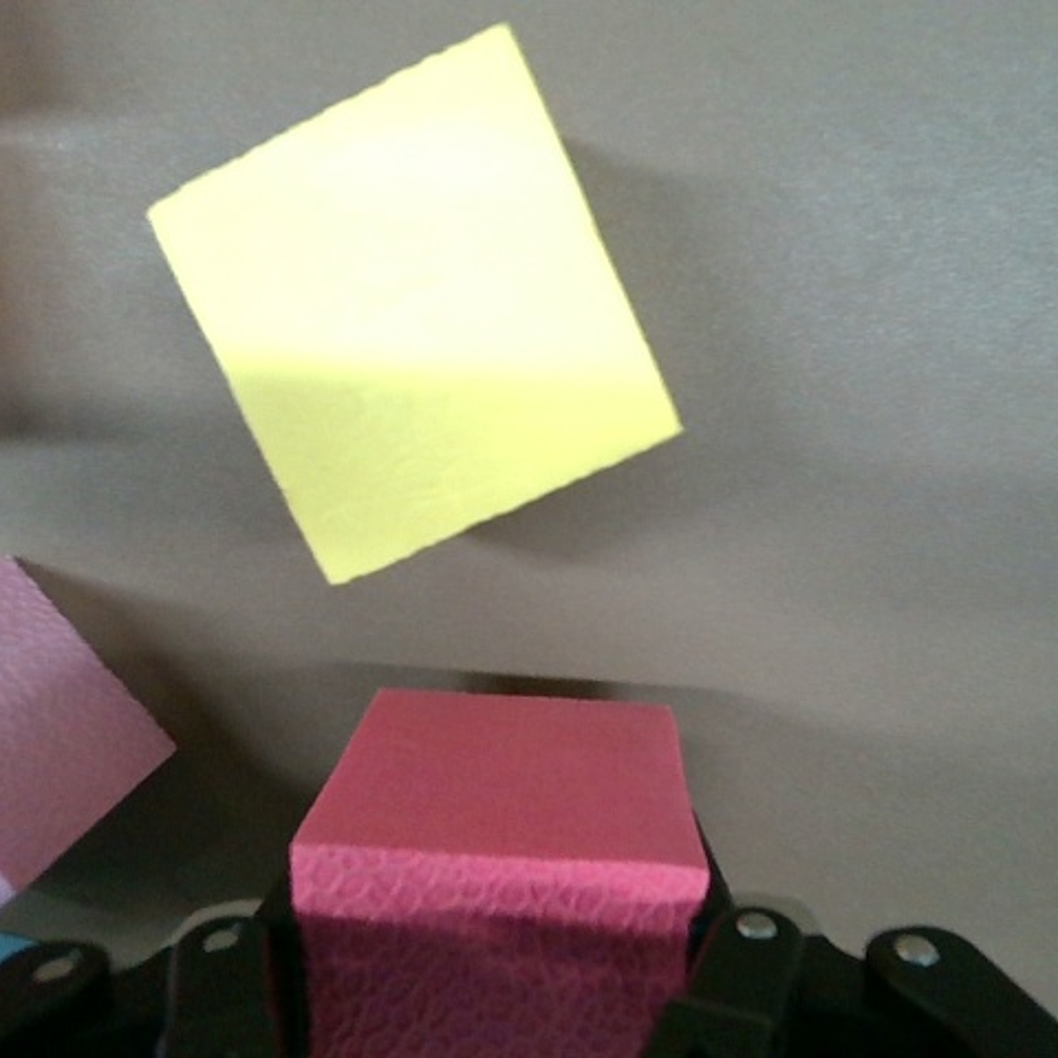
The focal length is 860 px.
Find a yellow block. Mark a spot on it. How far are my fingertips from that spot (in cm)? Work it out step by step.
Where the fingertips would meet: at (510, 843), depth ≈ 16.4 cm
Yellow block: at (397, 276), depth ≈ 12.2 cm
Forward = object depth − fingertip depth = 12.2 − 16.4 = -4.2 cm
Right of the fingertips ≈ -1.3 cm
Down from the fingertips ≈ -9.6 cm
Straight-line distance = √(forward² + right² + down²) = √((-4.2)² + (-1.3)² + (-9.6)²) = 10.6 cm
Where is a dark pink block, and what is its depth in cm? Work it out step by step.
Pixel: (501, 871)
Opposite edges: (292, 873), (706, 873)
Size in the image = 706 − 292 = 414 px
Physical size ≈ 5.6 cm
Distance from the camera = focal length × physical size / size in the image = 860 × 5.6 / 414 = 11.6 cm
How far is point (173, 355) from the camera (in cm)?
18.6
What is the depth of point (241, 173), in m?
0.121
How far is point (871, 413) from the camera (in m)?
0.180
